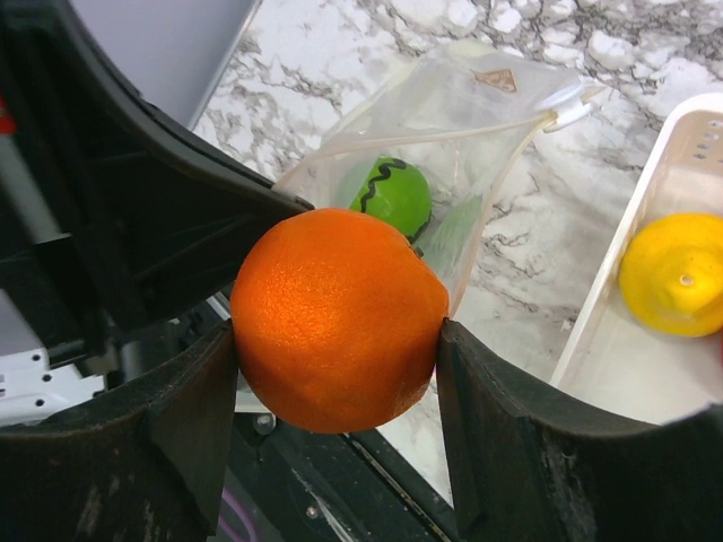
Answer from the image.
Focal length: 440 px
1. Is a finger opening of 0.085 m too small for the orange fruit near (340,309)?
nope
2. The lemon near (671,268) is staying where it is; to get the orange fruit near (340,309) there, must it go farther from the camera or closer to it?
farther
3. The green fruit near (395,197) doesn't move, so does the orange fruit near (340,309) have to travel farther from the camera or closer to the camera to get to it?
farther
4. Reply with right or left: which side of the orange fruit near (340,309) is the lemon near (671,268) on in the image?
right
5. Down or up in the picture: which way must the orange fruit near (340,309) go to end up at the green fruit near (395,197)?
up
